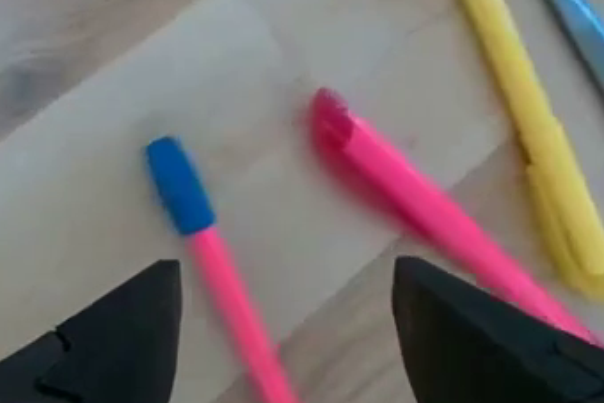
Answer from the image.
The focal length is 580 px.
Work out how the tool tip must move in its own frame to touch the yellow marker at pixel [519, 94].
=> right by 0.074 m, then up by 0.022 m, then forward by 0.076 m
Determine if the pink pencil is positioned left of the end effector. Reply YES or NO.
=> YES
What is the Euclidean distance from the gripper fingertips to the pink marker at pixel [430, 219]?
=> 0.070 m
How far must the end effector move forward until its tips are level with the pink pencil?
=> 0.039 m
